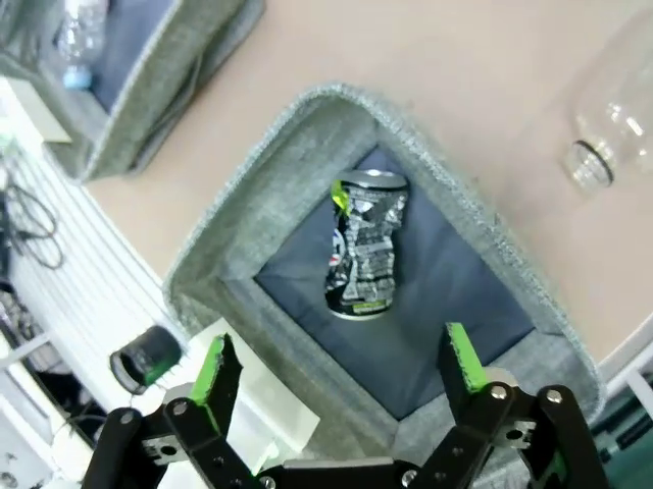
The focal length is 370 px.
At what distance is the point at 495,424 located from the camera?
0.267ft

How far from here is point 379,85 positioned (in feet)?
0.895

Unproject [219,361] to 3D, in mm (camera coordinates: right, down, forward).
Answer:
(-36, 38, 125)

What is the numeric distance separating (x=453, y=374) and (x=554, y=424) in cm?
4.5

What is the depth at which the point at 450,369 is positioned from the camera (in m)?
0.123

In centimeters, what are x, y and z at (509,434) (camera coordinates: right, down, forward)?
(5.6, 5.3, 9.2)

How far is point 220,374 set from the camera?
0.398ft

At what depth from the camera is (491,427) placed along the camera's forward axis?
81mm

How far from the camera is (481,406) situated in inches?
3.53

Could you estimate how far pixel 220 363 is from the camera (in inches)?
4.90

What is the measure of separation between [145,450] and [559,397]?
0.395ft

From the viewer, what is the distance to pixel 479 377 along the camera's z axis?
0.344 ft

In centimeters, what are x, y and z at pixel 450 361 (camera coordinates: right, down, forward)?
(4.7, 3.8, 12.5)

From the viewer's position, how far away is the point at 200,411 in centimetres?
9.5

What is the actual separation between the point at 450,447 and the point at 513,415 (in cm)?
2.8
